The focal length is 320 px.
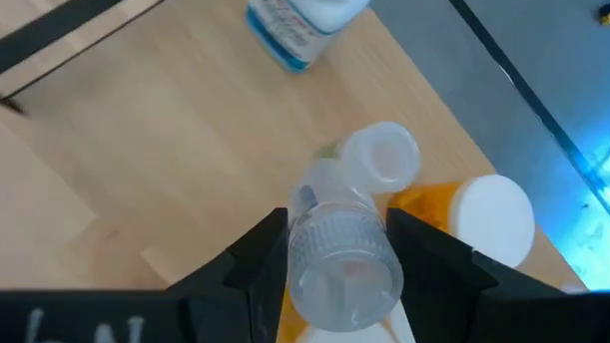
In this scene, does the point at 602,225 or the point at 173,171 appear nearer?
the point at 173,171

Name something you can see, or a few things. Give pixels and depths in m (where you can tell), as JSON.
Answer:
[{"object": "raised light-wood shelf", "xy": [164, 143], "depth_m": 0.173}, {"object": "clear ribbed-cap plastic bottle", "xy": [335, 254]}]

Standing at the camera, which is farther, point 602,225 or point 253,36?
point 602,225

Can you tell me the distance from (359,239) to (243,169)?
10.9 cm

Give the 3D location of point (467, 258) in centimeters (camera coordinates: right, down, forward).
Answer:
(3.6, 2.0, 7.2)

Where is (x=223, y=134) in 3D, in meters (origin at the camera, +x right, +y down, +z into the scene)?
(-0.046, -0.021, 0.182)

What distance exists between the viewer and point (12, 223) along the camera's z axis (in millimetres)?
269

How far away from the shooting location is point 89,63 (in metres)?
0.165

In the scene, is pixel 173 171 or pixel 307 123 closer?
pixel 173 171

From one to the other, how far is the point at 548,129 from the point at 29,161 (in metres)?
1.832

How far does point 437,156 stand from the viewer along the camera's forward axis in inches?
8.66

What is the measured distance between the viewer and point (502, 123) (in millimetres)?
1413

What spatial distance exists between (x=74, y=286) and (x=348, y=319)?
0.290 m

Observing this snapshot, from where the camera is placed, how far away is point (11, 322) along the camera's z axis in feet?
0.112

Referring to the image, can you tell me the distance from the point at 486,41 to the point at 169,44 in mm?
1609

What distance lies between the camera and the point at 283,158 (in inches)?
7.47

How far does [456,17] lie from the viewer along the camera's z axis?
54.76 inches

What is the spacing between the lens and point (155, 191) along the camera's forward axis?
16.9 centimetres
